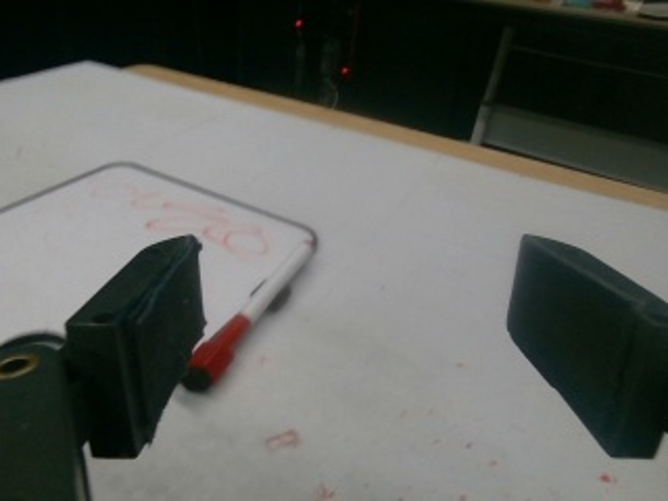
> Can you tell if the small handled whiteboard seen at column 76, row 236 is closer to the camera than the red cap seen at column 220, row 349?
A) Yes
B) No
B)
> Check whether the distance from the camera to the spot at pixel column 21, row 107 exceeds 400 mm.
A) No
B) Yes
B)
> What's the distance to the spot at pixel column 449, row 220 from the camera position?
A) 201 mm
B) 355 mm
B)
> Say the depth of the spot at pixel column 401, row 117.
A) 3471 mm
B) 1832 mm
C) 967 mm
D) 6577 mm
B)
